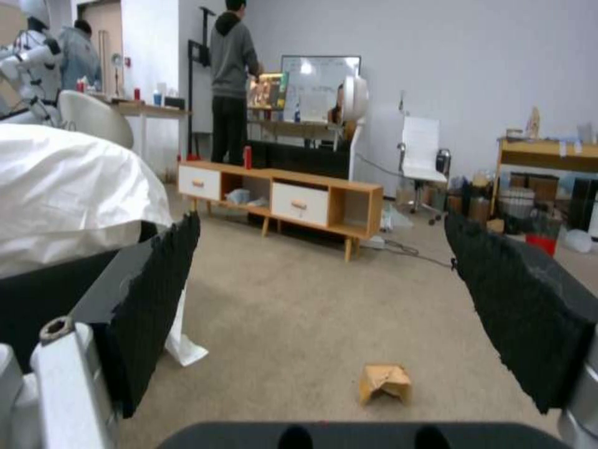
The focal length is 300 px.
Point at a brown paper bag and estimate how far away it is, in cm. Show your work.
Position in the image: (387, 382)
Opposite edges: (358, 384), (411, 384)
Size in the image = 411 - 358 = 53 px
Real size: about 15.8 cm
Distance from the camera = focal length * real size / size in the image = 300 * 15.8 / 53 = 89.4 cm
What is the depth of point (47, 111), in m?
2.27
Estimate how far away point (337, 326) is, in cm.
131.3
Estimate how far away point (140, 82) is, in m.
4.22
